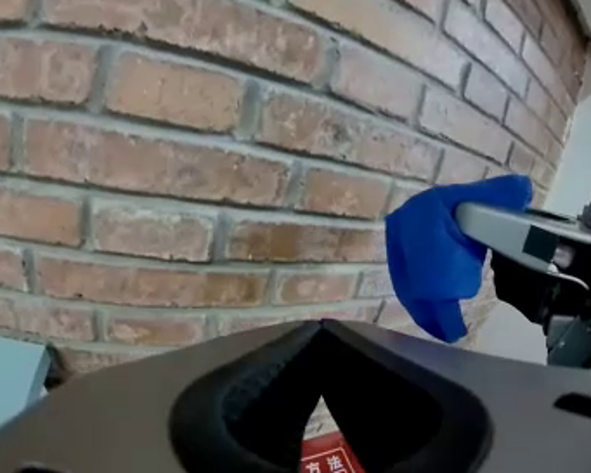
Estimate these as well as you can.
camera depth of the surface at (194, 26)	156 mm
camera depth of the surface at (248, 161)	223 mm
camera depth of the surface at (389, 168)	277 mm
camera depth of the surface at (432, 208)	186 mm
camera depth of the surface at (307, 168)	244 mm
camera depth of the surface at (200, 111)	190 mm
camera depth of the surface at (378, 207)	297 mm
